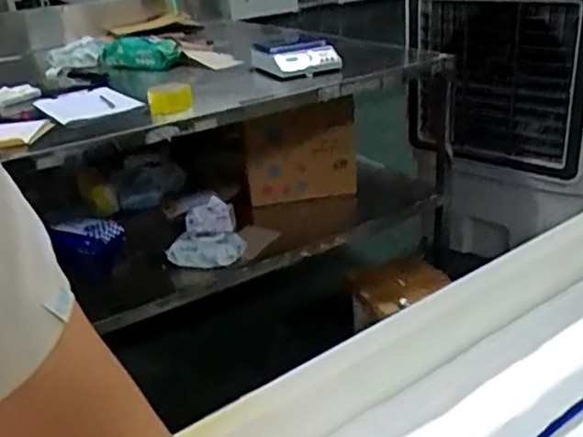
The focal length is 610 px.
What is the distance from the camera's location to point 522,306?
644 mm

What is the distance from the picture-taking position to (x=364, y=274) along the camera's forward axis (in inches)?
65.16

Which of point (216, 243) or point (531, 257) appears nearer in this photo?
point (531, 257)

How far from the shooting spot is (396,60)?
225.8cm

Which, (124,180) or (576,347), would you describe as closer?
(576,347)

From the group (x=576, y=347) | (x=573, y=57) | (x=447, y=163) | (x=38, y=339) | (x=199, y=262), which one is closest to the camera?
(x=38, y=339)

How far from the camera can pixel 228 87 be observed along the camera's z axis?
158.5cm

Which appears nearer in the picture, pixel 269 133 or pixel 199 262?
pixel 199 262

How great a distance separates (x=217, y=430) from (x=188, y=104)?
105.4 cm

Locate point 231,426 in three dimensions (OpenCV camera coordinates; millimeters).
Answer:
(-46, 159, 464)

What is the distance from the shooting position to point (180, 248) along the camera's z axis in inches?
61.79

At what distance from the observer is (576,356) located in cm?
58.4

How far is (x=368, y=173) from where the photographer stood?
2342 mm

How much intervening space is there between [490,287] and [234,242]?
104.5cm

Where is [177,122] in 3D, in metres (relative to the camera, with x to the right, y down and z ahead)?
(-0.258, -0.218, 1.375)

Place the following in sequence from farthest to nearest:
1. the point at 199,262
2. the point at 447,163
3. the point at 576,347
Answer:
the point at 447,163
the point at 199,262
the point at 576,347

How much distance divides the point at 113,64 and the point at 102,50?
0.292ft

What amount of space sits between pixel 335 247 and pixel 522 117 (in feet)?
2.555

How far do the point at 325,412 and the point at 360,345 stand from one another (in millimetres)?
64

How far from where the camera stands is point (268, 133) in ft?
6.524

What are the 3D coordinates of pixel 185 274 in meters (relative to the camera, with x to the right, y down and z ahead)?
(-0.277, 0.148, 1.593)

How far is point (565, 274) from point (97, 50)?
160.8 centimetres

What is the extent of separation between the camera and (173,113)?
1382 millimetres
